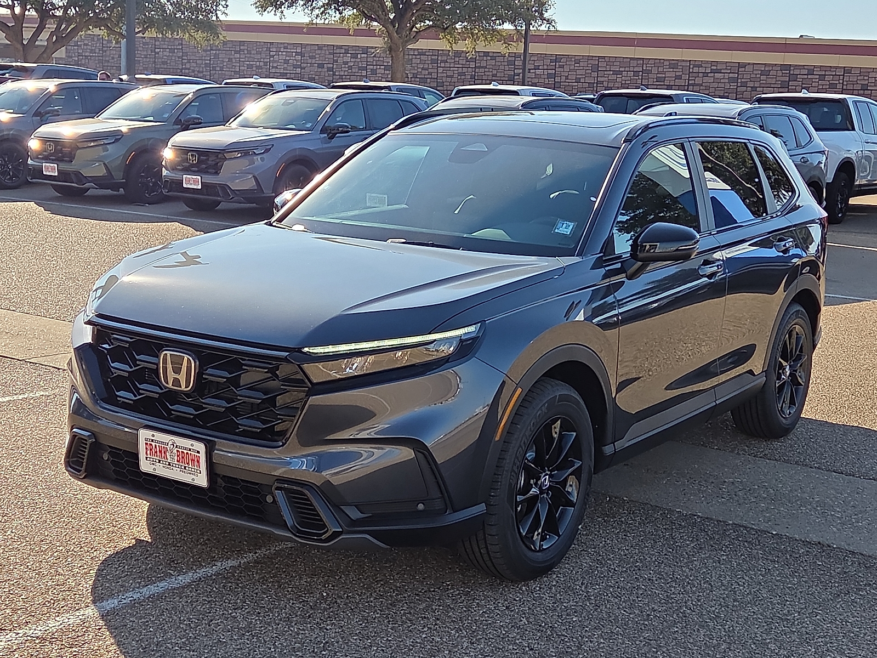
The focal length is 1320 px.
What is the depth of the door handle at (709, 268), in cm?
576.2
